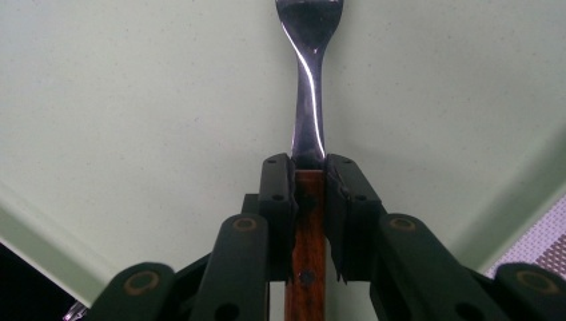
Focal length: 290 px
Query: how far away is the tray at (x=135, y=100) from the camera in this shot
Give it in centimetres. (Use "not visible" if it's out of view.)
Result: about 13.3 cm
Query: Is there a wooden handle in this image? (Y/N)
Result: Y
